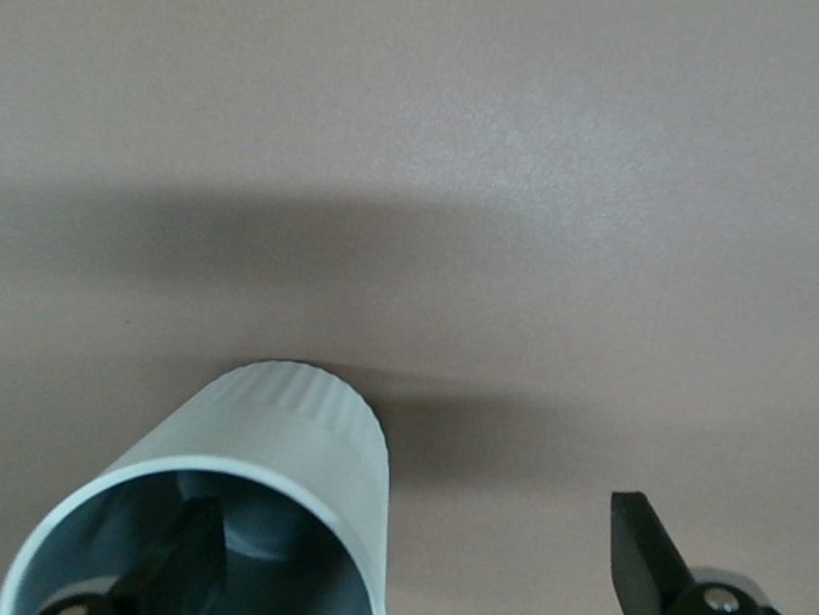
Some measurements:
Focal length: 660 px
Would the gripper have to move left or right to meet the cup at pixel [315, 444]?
left

